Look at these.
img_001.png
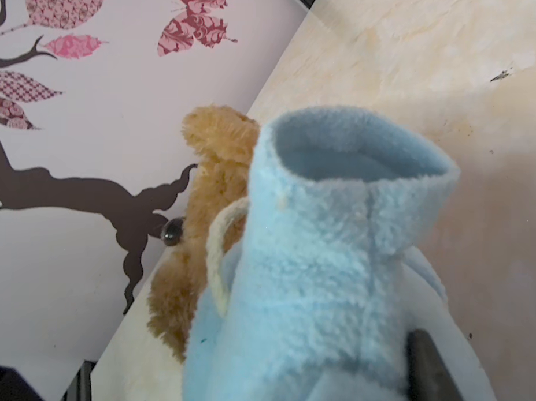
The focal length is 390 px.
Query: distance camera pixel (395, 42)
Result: around 38.0 cm
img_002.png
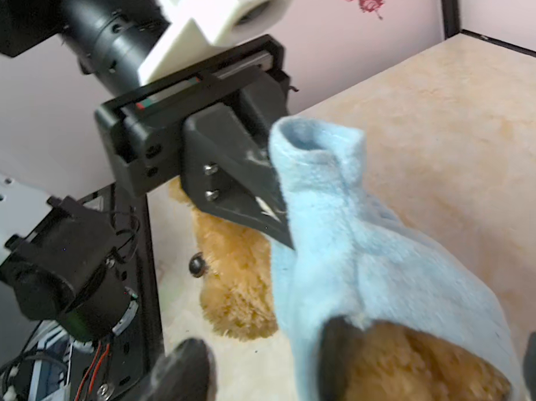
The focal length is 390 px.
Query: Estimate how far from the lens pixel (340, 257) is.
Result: around 13.4 cm
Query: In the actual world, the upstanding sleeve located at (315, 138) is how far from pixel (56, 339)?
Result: around 49.5 cm
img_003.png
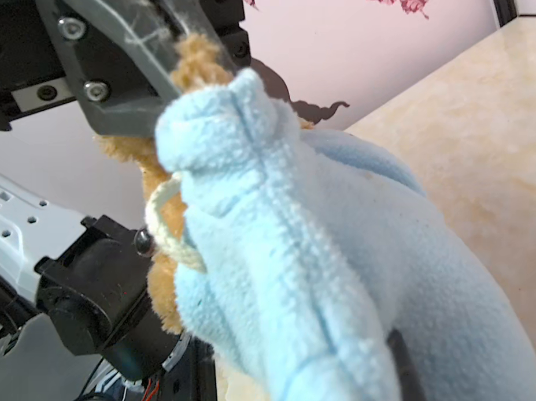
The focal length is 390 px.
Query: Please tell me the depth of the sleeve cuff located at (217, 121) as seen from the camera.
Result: around 7.5 cm
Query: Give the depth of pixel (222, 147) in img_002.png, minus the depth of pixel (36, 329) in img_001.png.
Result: -53.2 cm
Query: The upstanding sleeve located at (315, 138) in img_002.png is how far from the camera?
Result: around 15.8 cm
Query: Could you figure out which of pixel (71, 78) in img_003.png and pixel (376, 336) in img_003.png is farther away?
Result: pixel (71, 78) in img_003.png
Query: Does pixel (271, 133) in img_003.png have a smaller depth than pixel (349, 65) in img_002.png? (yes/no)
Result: yes
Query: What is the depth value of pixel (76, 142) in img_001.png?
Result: around 70.3 cm
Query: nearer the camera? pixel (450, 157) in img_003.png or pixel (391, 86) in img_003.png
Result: pixel (450, 157) in img_003.png
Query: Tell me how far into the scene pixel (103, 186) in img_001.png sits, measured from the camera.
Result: around 72.3 cm
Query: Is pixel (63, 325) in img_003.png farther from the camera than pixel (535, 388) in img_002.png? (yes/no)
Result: yes
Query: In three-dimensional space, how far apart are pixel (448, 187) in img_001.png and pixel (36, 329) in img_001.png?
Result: around 75.7 cm
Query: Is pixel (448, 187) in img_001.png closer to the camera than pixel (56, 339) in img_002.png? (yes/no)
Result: yes
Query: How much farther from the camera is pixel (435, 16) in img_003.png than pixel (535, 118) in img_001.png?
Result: 50.0 cm
